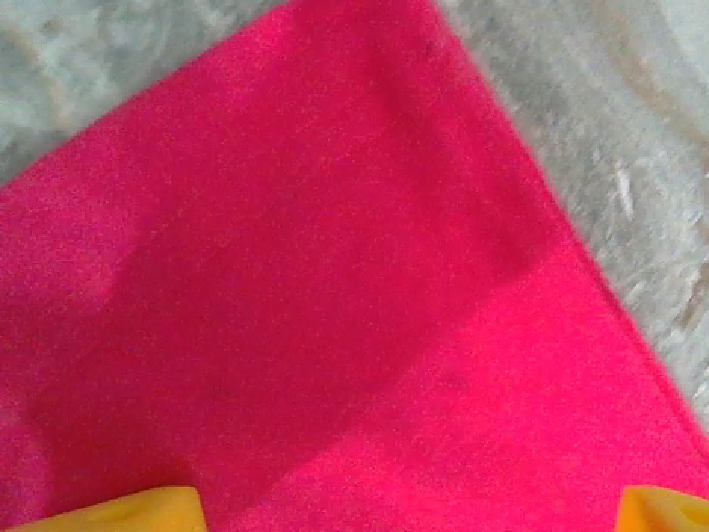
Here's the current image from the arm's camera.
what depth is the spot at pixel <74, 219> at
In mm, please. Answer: Depth: 85 millimeters.
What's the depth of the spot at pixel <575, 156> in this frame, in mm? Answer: Roughly 125 millimeters.
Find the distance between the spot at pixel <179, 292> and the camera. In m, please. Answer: The spot at pixel <179, 292> sits about 0.092 meters away.
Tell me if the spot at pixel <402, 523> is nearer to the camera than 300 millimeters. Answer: Yes.
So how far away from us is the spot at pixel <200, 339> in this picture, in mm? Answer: 94 millimeters from the camera.
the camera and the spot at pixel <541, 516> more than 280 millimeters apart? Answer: No.
